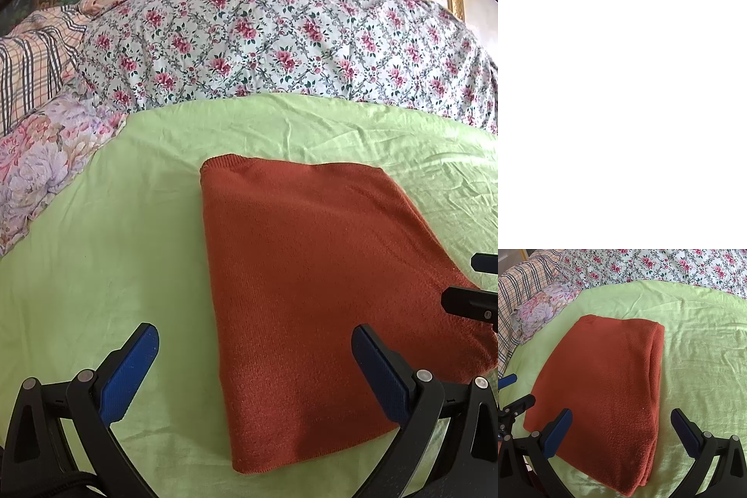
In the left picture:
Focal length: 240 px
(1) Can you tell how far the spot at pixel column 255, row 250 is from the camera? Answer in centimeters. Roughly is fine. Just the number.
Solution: 18
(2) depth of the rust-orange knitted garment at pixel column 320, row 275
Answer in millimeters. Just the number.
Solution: 171
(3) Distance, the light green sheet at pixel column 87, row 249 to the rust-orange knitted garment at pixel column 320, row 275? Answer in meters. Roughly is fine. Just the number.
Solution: 0.28
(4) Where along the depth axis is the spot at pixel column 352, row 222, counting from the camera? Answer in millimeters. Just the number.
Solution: 211
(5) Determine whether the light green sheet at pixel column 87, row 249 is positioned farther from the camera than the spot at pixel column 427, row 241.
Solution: yes
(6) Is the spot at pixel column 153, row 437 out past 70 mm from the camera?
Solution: yes
